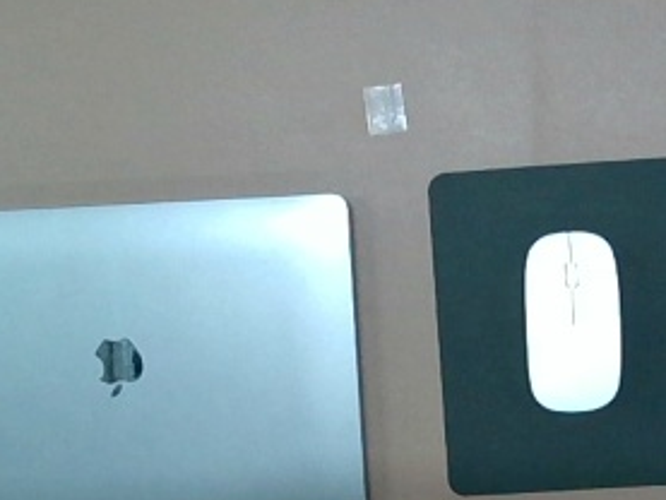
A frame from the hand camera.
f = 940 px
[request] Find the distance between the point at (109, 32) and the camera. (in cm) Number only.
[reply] 63
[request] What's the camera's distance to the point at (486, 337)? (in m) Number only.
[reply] 0.59
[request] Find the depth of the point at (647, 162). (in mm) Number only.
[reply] 569
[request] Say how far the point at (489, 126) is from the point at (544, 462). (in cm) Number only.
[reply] 22
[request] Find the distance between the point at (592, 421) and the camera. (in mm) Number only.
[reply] 573
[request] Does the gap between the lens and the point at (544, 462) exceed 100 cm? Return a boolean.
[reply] False
